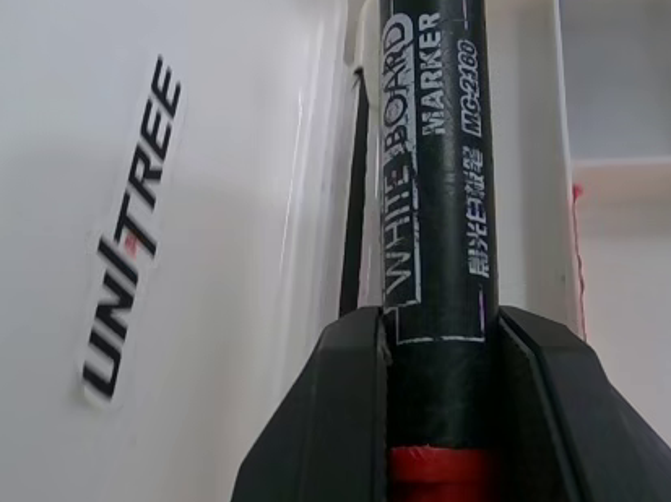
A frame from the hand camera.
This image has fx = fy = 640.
Q1. what depth is the point at (424, 129) at
[mm] A rough figure will do. Say it as you would aloud.
A1. Ninety-nine millimetres

Q2. What's the z-distance of the point at (488, 163) from the camera in mm? A rough figure will do. Say it as you would aloud.
A2. One hundred one millimetres

Q3. What's nearer the camera in this picture, the point at (408, 13) or the point at (501, 475)?
A3. The point at (501, 475)

